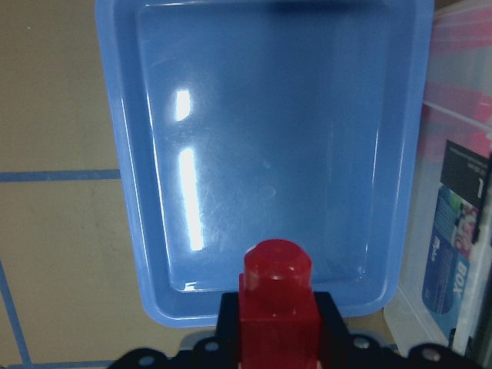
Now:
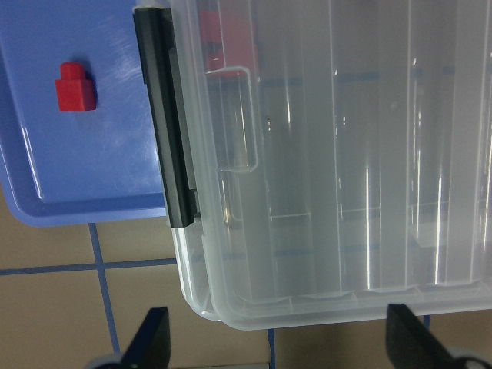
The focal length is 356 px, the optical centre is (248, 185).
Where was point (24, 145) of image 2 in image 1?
[162, 227]
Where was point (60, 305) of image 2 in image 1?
out of view
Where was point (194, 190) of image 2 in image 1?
out of view
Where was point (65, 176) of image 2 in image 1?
[209, 262]
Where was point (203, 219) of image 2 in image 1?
out of view
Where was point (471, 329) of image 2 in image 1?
out of view
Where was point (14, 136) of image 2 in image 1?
[154, 219]
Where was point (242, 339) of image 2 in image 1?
out of view
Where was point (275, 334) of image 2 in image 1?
out of view
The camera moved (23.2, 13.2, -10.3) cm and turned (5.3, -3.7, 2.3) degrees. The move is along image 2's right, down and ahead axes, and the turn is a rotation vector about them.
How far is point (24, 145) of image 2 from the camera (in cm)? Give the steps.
In image 1: (162, 227)
Lens distortion: small
Corrected for the turn = (162, 227) rotated by (-5.3, 3.7, -2.3) degrees = (187, 263)
Parallax in x = 187 - 24 = 163 px
Pixels from centre = 187 - 248 = -61 px
Depth = (focal length * move right - pixels from centre * move ahead) / parallax = (356 * 23.2 - (-61) * (-10.3)) / 163 = (8259.2 - 628.3) / 163 = 7630.9 / 163 = 46.8 cm
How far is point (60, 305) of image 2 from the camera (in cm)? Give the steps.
In image 1: out of view, so can't triangulate
Depth by eye: about 53.4 cm
